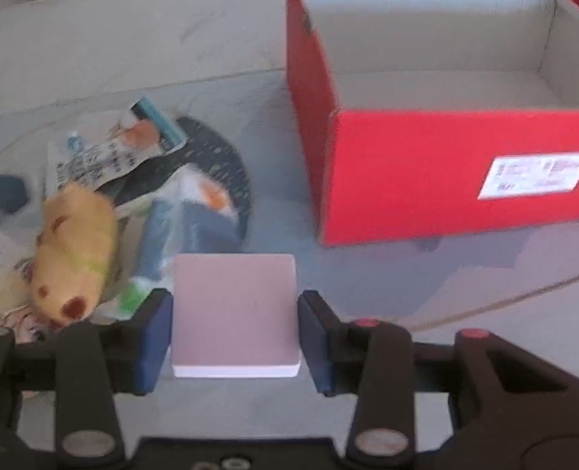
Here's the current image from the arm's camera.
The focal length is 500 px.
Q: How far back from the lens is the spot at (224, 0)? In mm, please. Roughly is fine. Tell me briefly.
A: 581 millimeters, roughly.
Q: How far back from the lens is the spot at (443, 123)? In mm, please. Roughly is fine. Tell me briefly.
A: 253 millimeters, roughly.
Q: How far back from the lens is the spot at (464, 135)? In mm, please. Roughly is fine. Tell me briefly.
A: 261 millimeters, roughly.
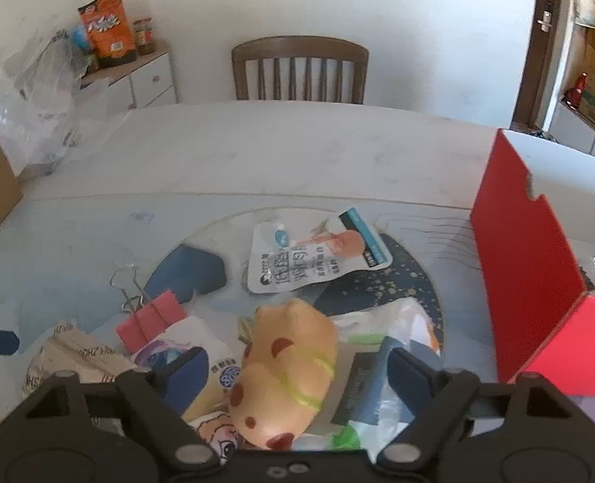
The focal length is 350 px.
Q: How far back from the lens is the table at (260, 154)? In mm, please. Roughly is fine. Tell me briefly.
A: 454 millimeters, roughly.
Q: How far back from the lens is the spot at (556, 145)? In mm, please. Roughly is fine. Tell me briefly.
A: 272 millimeters, roughly.
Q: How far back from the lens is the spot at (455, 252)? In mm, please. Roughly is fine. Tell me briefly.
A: 314 millimeters, roughly.
